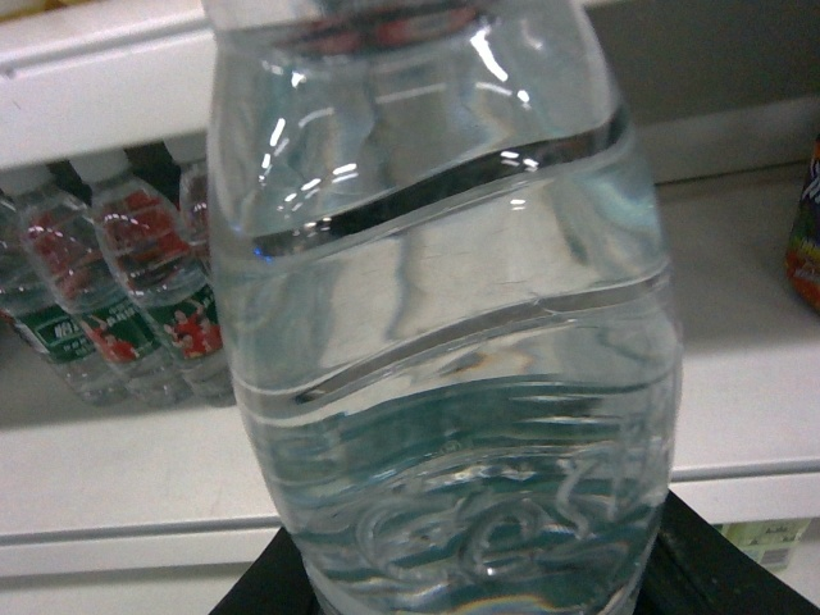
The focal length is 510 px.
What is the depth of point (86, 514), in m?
0.38
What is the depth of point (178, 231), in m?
0.35
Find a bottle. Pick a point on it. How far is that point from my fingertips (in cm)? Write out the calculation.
Where the fingertips would meet: at (461, 433), depth ~ 10.1 cm
Bottle: at (151, 263), depth ~ 35.2 cm
Ahead = object depth - fingertip depth = 35.2 - 10.1 = 25.1 cm
Right of the fingertips ~ -19.3 cm
Down from the fingertips ~ -6.1 cm
Total distance = sqrt(ahead**2 + right**2 + down**2) = sqrt(25.1**2 + (-19.3)**2 + (-6.1)**2) = 32.2 cm
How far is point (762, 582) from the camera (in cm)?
6.1
